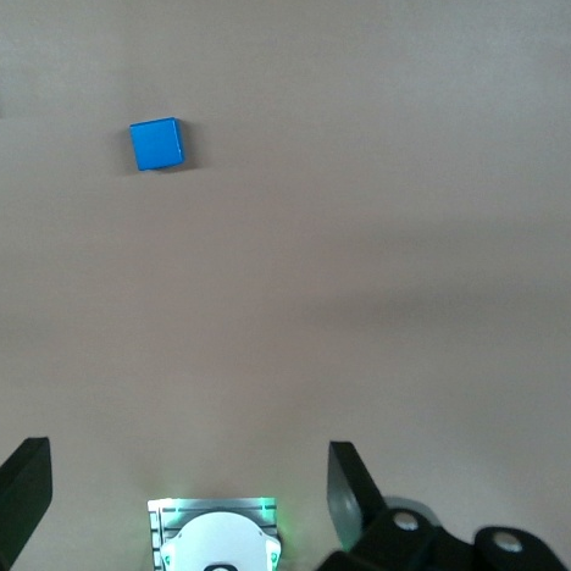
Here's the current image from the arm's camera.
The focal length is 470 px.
Relative to where the hand is now, is the blue block located at 156,138 left or right? Use a full sentence. The blue block located at 156,138 is positioned to the gripper's left.
Compute the distance along the gripper's forward axis from the finger tips to the blue block located at 156,138. (in m) Use a full sentence. In the gripper's forward direction, the gap from the tips to the blue block located at 156,138 measures 0.38 metres.
How far vertically does the blue block located at 156,138 sit from the gripper's forward line, in the gripper's own frame? (in m) Use a full sentence. The vertical component of the blue block located at 156,138's offset from the gripper axis, in the wrist image, is 0.17 metres up.
